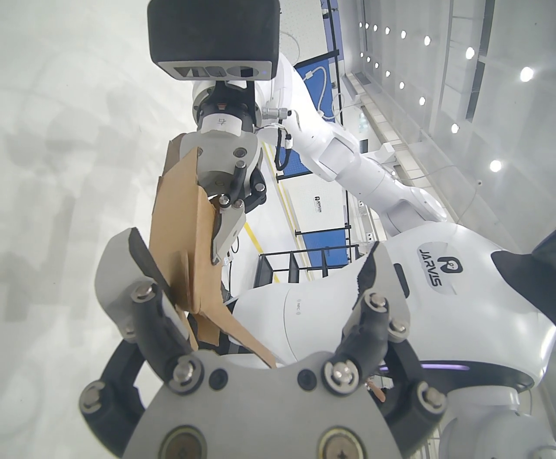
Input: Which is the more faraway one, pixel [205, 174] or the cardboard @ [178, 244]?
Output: Pixel [205, 174].
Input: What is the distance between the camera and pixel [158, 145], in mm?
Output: Approx. 389 mm.
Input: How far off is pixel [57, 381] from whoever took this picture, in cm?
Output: Approx. 19.6 cm.
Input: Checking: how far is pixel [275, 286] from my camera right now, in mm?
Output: Approx. 595 mm.
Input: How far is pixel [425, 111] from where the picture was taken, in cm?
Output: Approx. 416.0 cm.
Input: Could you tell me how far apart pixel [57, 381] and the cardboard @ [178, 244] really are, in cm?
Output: Approx. 23.2 cm.
